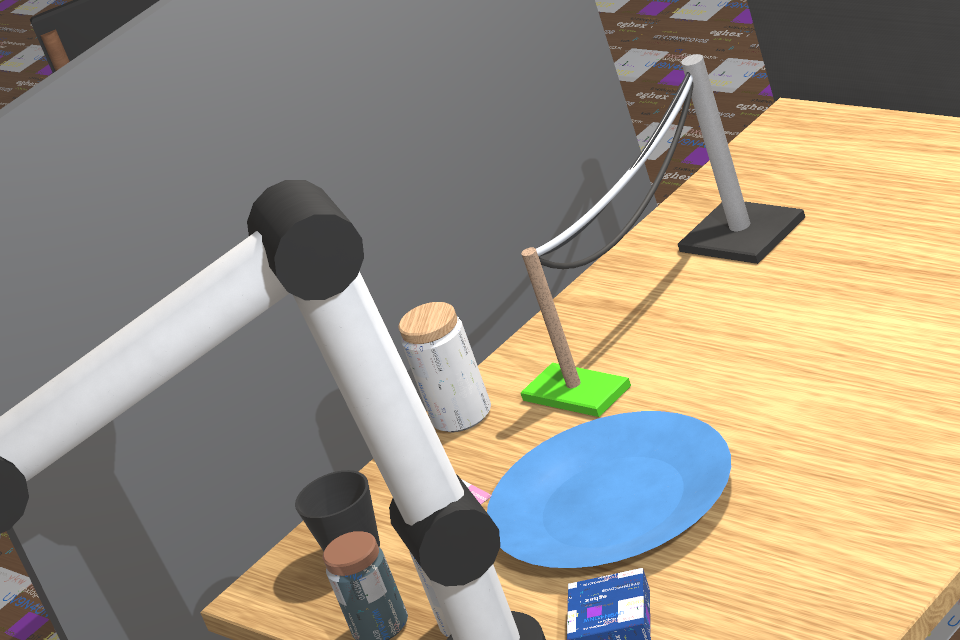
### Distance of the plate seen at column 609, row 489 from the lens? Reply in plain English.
The estimated depth of the plate seen at column 609, row 489 from the camera is 266 centimetres.

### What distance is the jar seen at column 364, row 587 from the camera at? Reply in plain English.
In this image, the depth of the jar seen at column 364, row 587 is roughly 252 centimetres.

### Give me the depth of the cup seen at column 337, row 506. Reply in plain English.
The distance between the lens and the cup seen at column 337, row 506 is 272 centimetres.

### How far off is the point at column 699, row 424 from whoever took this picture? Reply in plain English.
From the look of it, the point at column 699, row 424 is 268 centimetres from the camera.

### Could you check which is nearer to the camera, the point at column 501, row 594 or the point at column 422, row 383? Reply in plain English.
Between the point at column 501, row 594 and the point at column 422, row 383, the lens is nearest to the point at column 501, row 594.

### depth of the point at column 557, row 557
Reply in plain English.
The camera depth at the point at column 557, row 557 is 257 centimetres.

